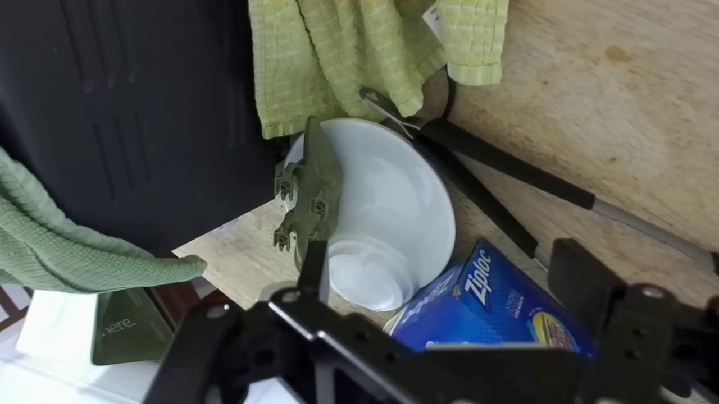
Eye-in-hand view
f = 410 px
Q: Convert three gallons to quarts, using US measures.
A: 12 quarts
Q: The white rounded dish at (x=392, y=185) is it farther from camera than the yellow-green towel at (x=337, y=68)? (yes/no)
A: yes
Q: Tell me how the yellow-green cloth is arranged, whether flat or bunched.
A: It is loosely bunched, with several folds.
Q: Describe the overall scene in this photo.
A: A white bowl lies on a pale wooden surface, with a green piece of the gripper against it. Around it are a yellow-green cloth, a blue Ziploc box, a large black object and a pair of long dark handles. Another green cloth hangs at the left, and black gripper parts fill the bottom edge.
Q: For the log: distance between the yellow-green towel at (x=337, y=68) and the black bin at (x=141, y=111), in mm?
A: 131 mm
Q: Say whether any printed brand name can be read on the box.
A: Yes, a brand name can be read on the box.
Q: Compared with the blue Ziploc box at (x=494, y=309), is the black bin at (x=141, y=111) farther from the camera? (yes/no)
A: no
